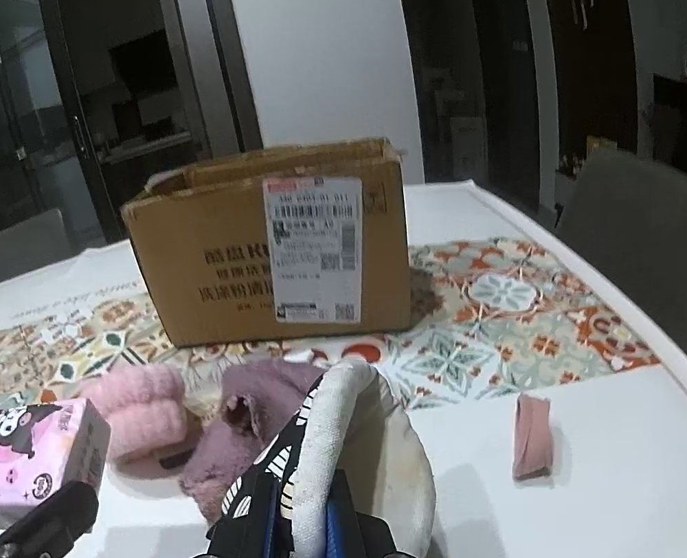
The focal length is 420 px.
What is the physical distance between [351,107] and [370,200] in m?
1.30

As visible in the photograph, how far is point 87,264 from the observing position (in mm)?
710

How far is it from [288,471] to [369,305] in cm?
25.6

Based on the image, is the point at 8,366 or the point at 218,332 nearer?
the point at 218,332

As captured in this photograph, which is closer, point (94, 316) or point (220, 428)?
point (220, 428)

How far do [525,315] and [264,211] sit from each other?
0.25m

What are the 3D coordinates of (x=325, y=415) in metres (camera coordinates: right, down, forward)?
(-0.005, 0.038, 0.114)

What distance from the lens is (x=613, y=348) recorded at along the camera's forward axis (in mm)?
319

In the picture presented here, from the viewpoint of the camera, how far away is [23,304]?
60.7cm

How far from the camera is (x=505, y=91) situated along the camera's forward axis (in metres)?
2.95

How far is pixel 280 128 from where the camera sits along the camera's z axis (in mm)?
1496

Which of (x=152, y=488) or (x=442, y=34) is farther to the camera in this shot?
(x=442, y=34)

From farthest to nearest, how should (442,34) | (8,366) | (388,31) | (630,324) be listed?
(442,34) → (388,31) → (8,366) → (630,324)

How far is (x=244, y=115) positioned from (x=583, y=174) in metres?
1.23

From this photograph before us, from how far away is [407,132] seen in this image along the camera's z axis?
5.043 ft

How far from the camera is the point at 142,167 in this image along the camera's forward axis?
327.3 centimetres

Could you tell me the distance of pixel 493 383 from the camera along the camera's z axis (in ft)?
0.98

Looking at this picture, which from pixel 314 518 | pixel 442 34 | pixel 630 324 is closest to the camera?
pixel 314 518

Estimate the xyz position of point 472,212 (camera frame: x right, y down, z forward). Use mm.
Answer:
(201, -110, 642)

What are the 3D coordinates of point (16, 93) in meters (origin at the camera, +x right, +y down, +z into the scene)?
(-1.382, -0.943, 1.347)

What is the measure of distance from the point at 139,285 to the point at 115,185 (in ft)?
10.94

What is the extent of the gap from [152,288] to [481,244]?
15.55 inches

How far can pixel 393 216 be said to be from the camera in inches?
12.58
